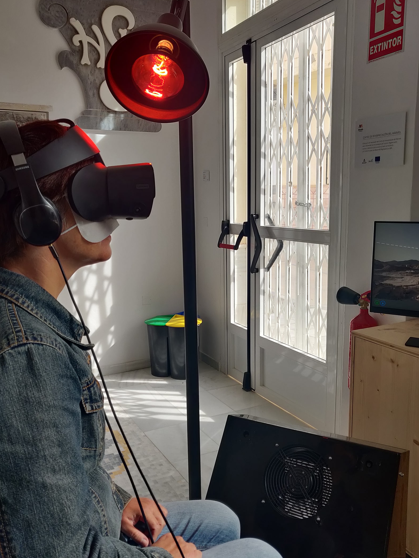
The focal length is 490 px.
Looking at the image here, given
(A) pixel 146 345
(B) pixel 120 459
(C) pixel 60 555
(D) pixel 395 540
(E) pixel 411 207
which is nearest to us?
(C) pixel 60 555

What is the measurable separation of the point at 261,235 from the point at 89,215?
240 cm

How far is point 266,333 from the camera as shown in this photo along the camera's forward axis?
132 inches

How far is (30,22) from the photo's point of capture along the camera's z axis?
11.0ft

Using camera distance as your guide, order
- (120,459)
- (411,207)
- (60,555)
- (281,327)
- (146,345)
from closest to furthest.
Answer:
(60,555) < (411,207) < (120,459) < (281,327) < (146,345)

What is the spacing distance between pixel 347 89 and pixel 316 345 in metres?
1.41

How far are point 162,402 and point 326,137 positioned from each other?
6.65 ft

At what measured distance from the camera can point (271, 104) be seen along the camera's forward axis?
307cm

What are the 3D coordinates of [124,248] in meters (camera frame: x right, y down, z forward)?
(-0.67, -0.24, 3.88)

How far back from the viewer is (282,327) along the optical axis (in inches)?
125

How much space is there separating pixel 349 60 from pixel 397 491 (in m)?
2.04

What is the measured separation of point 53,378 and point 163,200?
3.36m

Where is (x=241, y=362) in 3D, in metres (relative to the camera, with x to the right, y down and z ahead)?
(0.24, 0.64, 3.69)

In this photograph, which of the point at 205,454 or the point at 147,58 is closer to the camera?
the point at 147,58

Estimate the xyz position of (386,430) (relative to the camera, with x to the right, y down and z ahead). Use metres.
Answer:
(0.66, 0.57, 1.82)

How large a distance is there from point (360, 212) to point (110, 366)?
245cm

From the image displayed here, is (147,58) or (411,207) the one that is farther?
(411,207)

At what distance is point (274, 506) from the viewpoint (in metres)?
1.26

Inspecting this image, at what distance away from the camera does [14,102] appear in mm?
3371

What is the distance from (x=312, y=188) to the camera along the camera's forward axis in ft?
9.15

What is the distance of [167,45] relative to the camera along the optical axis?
1199mm

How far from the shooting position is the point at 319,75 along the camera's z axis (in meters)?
2.66

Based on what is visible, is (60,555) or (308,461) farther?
(308,461)
